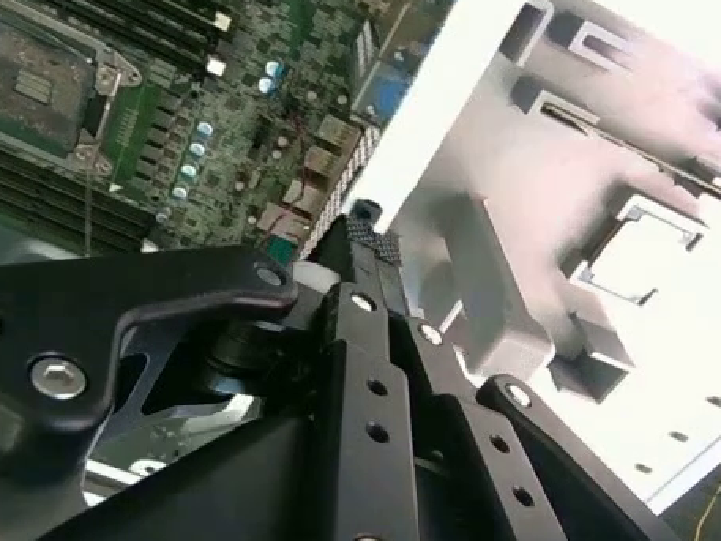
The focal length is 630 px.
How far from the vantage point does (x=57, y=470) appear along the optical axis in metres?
0.069

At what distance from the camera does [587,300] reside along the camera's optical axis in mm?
415

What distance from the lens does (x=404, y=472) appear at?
8.0cm

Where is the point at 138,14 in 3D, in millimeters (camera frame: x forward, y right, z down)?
(307, -111, -128)

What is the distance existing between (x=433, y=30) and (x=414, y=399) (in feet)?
0.461

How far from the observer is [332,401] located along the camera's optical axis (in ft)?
0.288

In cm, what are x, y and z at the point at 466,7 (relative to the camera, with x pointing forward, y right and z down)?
(17.0, 2.8, -7.0)

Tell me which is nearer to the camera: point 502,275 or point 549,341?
point 549,341

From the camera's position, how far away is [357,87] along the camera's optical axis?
0.239m

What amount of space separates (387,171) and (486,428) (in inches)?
4.29

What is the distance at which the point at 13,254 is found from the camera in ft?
1.153

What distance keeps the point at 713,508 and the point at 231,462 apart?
202.4 centimetres

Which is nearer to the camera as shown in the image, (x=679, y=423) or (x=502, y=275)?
(x=502, y=275)

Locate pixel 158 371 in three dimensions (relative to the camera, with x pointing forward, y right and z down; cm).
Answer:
(9.8, -3.3, 1.6)

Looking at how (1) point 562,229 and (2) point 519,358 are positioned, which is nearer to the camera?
(2) point 519,358

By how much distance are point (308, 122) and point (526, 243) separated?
0.155 metres

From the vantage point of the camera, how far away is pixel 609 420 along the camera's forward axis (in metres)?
0.478

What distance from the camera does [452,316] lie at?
1.221 feet

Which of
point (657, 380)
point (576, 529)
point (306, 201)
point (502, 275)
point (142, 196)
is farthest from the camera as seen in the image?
point (657, 380)

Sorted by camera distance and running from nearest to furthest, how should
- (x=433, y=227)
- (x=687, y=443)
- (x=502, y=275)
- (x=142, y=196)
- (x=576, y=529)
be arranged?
(x=576, y=529) → (x=502, y=275) → (x=142, y=196) → (x=433, y=227) → (x=687, y=443)

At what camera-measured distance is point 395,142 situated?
0.189 meters

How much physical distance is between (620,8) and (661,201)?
0.115 m

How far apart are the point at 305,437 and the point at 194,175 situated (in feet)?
0.946
